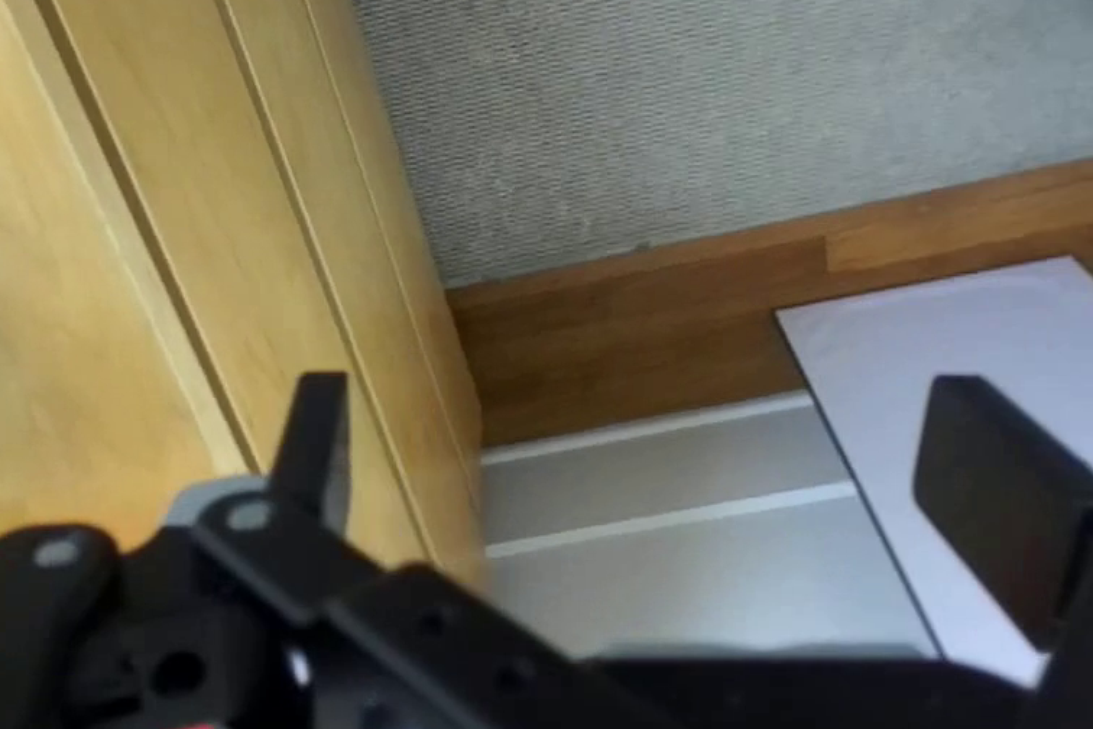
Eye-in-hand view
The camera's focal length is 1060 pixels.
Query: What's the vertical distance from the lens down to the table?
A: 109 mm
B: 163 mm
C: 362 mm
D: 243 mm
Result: C
